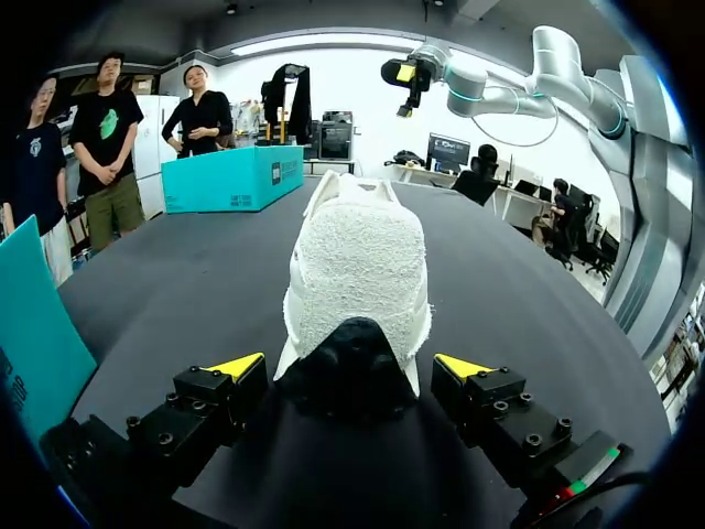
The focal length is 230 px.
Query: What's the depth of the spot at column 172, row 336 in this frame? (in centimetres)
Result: That's 15.1 centimetres.
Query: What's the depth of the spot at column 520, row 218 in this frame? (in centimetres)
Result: That's 290.1 centimetres.
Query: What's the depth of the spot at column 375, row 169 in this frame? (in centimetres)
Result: That's 279.5 centimetres.
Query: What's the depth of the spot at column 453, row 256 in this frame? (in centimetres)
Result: That's 33.0 centimetres.
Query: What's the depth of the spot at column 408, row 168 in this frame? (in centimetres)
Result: That's 240.5 centimetres.
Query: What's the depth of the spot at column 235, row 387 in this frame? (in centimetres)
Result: That's 7.1 centimetres.
